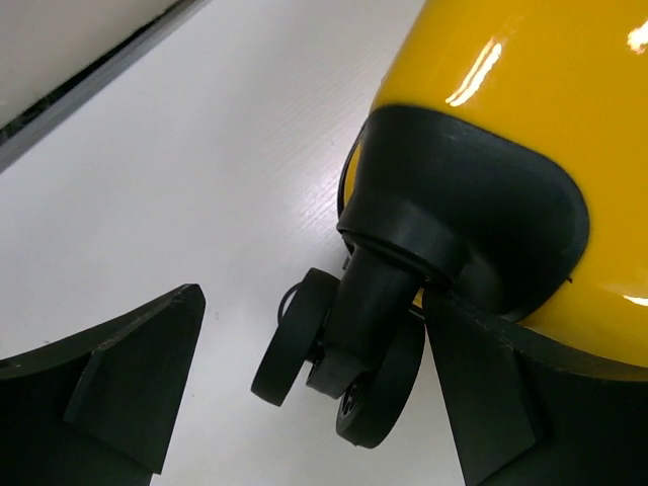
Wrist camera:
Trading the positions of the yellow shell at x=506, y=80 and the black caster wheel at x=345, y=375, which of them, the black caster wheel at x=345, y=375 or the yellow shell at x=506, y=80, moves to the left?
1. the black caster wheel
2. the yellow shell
2
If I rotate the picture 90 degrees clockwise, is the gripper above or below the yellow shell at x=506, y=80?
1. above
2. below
1
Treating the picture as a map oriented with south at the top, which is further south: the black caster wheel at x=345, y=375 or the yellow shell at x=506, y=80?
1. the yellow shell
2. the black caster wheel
1
